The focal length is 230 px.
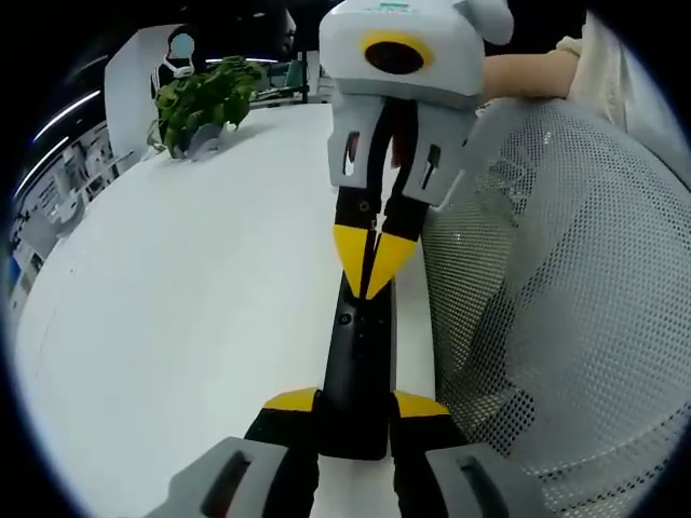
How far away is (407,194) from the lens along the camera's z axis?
122 millimetres

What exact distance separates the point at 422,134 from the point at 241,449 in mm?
165

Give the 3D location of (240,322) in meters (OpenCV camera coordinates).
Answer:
(-0.088, 0.034, 0.154)

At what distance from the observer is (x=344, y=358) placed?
141mm

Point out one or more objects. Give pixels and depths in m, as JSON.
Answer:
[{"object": "white table", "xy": [194, 313], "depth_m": 0.153}, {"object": "black remote", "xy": [362, 356], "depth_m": 0.142}]

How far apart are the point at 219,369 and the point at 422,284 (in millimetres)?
173

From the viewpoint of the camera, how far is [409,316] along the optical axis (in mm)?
169

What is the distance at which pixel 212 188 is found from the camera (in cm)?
28.8

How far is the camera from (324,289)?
18.0 cm

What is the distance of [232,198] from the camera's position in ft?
0.872

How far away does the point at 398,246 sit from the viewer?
0.440ft

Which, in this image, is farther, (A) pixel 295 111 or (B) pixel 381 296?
(A) pixel 295 111

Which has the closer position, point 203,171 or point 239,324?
point 239,324

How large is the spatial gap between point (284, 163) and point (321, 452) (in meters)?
0.399

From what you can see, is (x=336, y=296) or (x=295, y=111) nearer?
(x=336, y=296)

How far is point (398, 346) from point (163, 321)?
0.198m

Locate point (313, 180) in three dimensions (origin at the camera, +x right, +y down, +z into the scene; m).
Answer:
(-0.061, -0.136, 0.302)

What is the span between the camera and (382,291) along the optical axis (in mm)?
173
